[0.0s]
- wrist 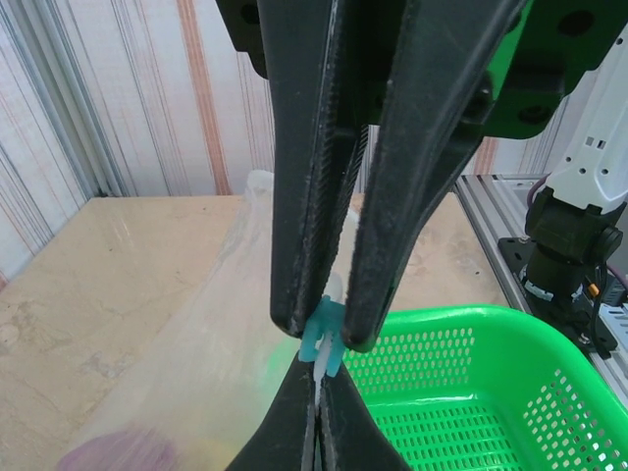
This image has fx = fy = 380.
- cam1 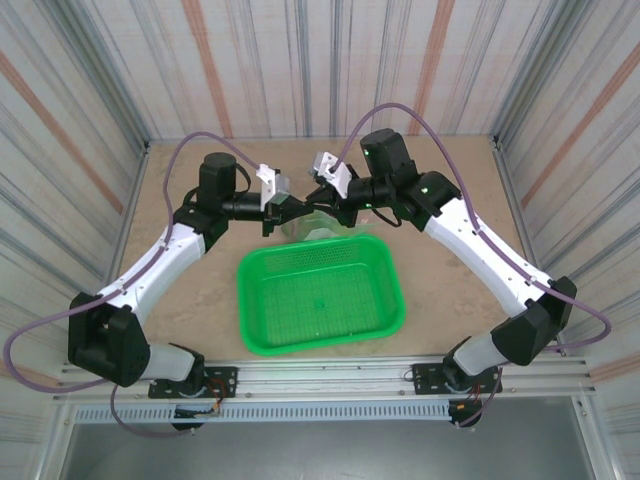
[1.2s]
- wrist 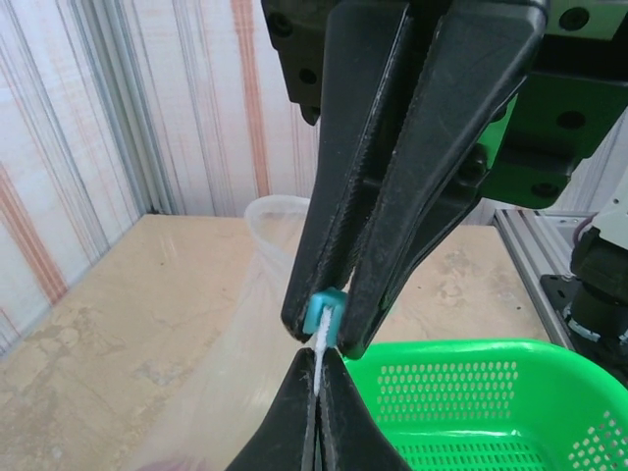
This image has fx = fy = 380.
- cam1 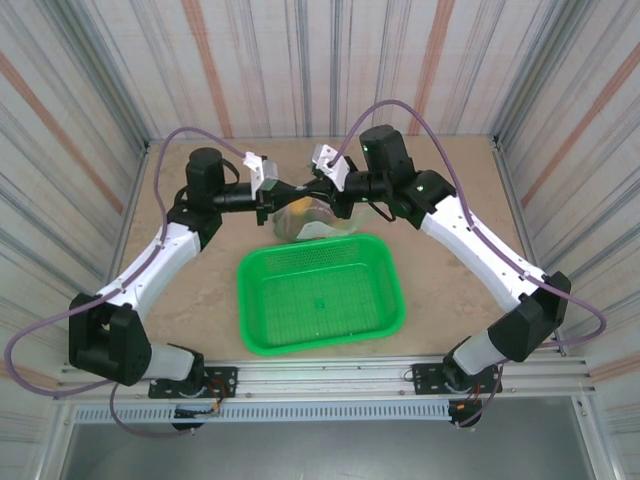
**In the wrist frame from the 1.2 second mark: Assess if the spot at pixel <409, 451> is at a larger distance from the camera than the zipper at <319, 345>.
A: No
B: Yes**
B

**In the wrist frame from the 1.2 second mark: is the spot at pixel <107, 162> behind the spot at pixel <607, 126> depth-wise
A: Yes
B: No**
A

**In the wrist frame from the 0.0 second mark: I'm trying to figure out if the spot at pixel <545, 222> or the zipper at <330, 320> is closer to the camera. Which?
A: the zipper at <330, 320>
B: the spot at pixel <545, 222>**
A

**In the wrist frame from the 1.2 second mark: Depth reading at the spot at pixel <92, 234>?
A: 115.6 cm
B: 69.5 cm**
B

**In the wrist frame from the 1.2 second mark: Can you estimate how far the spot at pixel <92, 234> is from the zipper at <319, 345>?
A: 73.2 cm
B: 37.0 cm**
A

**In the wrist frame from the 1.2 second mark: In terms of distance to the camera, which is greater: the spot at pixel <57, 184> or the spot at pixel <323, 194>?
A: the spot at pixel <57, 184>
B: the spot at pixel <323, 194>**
A

